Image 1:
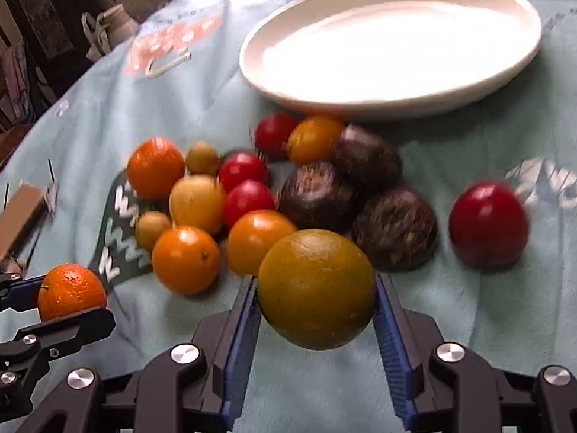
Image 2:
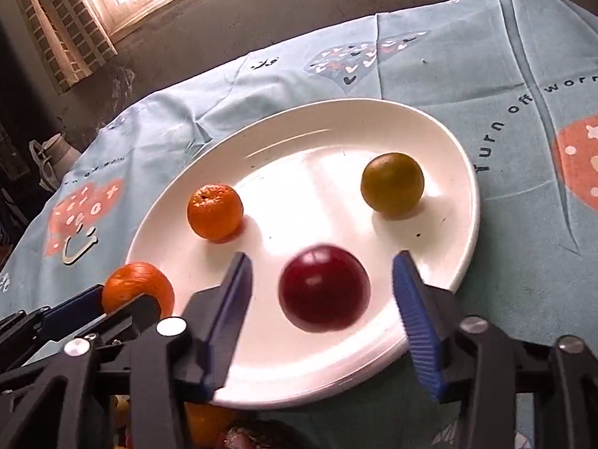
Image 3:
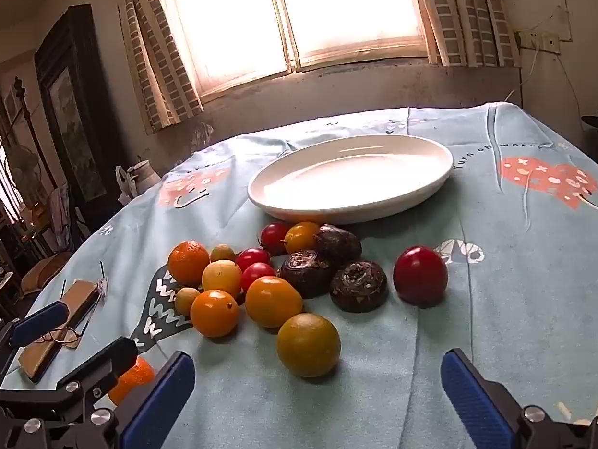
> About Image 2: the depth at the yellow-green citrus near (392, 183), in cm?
20.1 centimeters
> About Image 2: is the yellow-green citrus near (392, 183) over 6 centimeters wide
no
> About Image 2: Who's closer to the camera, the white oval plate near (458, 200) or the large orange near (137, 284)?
the large orange
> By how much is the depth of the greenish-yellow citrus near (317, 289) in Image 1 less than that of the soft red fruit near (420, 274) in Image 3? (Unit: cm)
8.4 centimeters
